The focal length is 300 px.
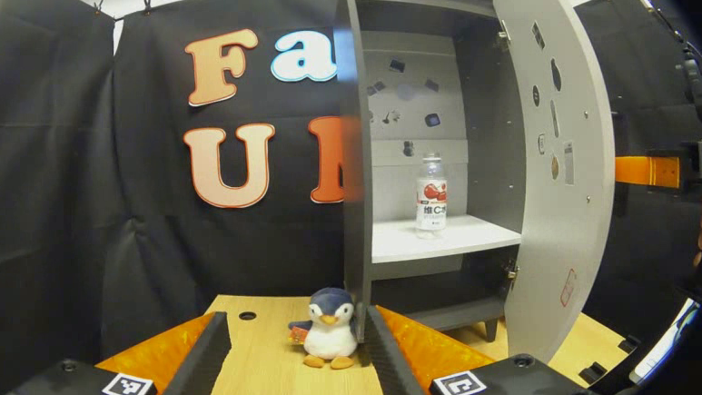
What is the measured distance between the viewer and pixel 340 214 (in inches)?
38.42

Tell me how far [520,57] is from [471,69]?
24.0 centimetres

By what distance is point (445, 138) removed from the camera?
811mm

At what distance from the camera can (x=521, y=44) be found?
17.97 inches

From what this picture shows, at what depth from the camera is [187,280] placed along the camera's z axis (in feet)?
3.283

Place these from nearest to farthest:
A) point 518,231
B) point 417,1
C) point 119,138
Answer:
1. point 417,1
2. point 518,231
3. point 119,138

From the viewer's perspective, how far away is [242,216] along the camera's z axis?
949mm

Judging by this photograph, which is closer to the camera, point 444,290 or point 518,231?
point 518,231

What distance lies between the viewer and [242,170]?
0.926 metres

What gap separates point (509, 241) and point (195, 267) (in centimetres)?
105.0

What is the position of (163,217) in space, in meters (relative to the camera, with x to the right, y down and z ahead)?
(-0.687, 0.093, 0.925)

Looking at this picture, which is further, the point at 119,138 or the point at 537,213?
the point at 119,138

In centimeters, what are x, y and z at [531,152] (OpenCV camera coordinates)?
(38.1, -9.8, 51.8)

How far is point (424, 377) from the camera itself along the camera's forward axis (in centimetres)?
8.6

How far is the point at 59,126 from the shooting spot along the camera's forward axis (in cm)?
51.6

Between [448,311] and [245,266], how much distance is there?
70.2 cm

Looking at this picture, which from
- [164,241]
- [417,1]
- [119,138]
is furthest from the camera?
[164,241]

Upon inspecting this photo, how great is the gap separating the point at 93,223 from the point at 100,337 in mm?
448

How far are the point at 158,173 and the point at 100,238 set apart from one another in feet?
1.144

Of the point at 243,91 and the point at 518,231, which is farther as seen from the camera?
the point at 243,91

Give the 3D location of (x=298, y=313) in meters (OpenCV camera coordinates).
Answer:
(-0.157, 0.433, 0.881)

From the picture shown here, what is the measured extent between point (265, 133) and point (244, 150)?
0.094 metres

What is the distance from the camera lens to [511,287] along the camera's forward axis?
57.4cm
